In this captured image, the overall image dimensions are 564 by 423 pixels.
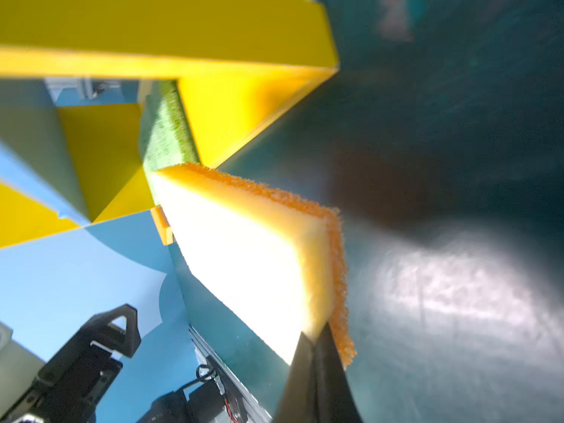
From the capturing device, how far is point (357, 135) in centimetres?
12.6

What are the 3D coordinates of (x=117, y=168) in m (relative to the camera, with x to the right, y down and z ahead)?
(-0.302, -0.079, 0.510)

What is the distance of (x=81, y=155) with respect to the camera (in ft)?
1.593

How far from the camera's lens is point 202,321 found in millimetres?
630

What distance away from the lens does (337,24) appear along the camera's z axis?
11.6 centimetres

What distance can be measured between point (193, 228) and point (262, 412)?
39.1 cm

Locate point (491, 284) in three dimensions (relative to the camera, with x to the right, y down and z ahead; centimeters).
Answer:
(8.4, 2.8, 9.4)

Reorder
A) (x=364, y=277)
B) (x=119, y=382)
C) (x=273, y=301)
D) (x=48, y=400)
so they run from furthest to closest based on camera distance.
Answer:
(x=119, y=382), (x=48, y=400), (x=364, y=277), (x=273, y=301)

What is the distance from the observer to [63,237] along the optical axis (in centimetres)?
72.7

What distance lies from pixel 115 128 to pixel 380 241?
554 millimetres

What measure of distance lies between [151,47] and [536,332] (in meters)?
0.161

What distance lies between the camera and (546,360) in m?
0.086

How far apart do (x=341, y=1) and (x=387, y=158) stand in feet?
0.239

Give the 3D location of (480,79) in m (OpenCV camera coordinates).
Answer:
(0.069, -0.043, 0.078)

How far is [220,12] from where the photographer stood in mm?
90

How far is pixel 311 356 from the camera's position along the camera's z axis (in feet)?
0.256

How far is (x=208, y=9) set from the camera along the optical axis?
0.290 feet

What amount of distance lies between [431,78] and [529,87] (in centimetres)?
3.2

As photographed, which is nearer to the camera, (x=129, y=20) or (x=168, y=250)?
(x=129, y=20)

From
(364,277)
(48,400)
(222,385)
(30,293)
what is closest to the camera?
(364,277)

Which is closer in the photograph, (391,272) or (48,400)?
(391,272)

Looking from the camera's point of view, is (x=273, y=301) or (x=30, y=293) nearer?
(x=273, y=301)

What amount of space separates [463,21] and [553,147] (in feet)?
0.161
